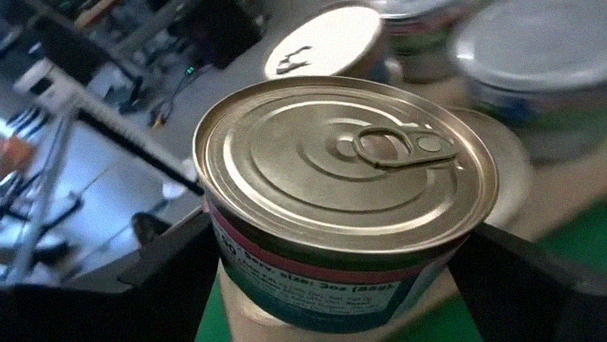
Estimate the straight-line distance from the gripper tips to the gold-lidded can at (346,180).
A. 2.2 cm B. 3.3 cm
B. 3.3 cm
